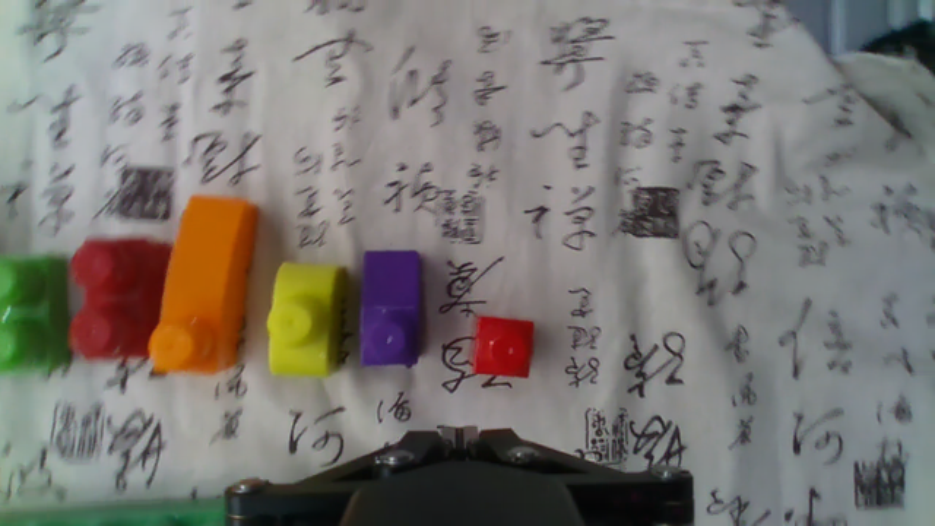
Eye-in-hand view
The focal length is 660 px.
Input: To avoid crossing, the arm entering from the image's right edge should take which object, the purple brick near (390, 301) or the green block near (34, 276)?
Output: The purple brick
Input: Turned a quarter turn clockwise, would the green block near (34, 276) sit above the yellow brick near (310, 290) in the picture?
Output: Yes
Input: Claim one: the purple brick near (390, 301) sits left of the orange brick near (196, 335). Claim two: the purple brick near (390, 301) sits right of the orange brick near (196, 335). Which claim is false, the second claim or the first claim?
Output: The first claim
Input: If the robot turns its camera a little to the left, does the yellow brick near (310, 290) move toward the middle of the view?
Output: Yes
